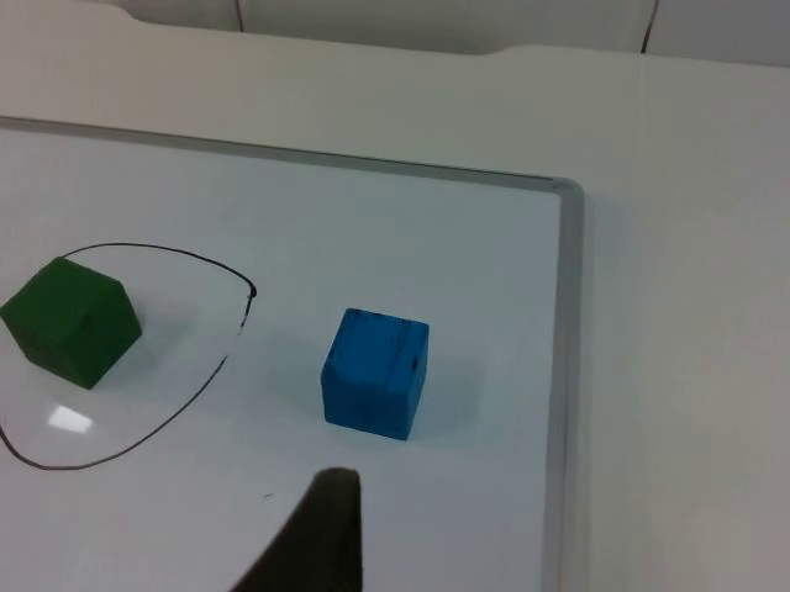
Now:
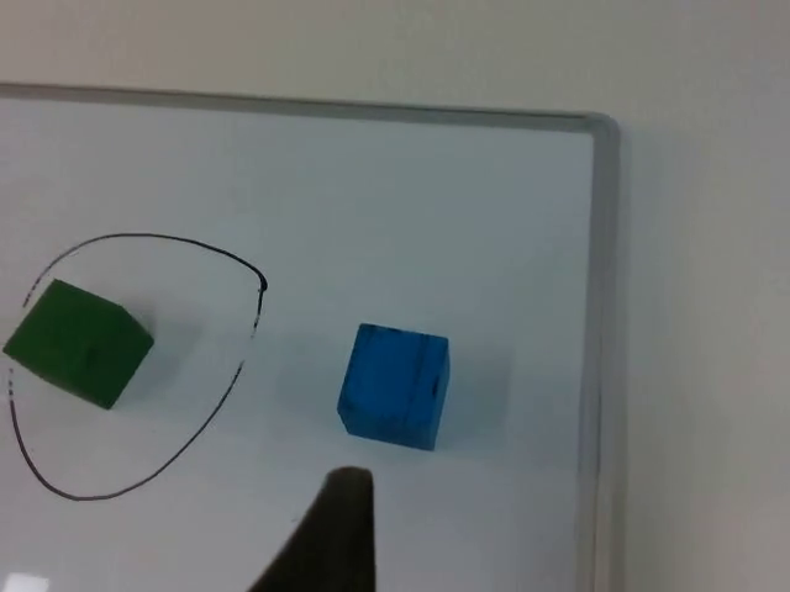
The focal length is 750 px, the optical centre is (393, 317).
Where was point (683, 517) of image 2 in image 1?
[645, 506]
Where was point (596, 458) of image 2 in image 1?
[563, 451]
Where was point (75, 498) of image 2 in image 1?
[45, 468]
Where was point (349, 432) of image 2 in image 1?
[327, 418]
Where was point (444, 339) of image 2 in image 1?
[425, 325]
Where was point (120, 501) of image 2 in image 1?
[91, 472]
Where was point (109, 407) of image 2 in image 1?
[90, 388]
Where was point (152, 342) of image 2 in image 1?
[140, 332]
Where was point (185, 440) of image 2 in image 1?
[164, 420]
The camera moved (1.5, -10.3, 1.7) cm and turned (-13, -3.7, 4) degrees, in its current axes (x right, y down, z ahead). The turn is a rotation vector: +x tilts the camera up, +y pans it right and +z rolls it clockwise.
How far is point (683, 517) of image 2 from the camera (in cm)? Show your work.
Match in image 1: (645, 506)
Lens distortion: small
With the camera's turn undone = (645, 506) rotated by (13, 3.7, -4) degrees = (699, 315)
Shift in y = 315 - 517 = -202 px
Pixels from centre = 315 - 317 = -2 px
Depth = (focal length × move down - pixels from centre × move ahead) / shift = (750 × (-10.3) - (-2) × 1.7) / (-202) = (-7725 - (-3.4)) / (-202) = -7721.6 / (-202) = 38.2 cm
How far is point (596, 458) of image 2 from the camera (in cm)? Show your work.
Match in image 1: (563, 451)
Lens distortion: small
With the camera's turn undone = (563, 451) rotated by (13, 3.7, -4) degrees = (615, 266)
Shift in y = 266 - 458 = -192 px
Pixels from centre = 266 - 317 = -51 px
Depth = (focal length × move down - pixels from centre × move ahead) / shift = (750 × (-10.3) - (-51) × 1.7) / (-192) = (-7725 - (-86.7)) / (-192) = -7638.3 / (-192) = 39.8 cm
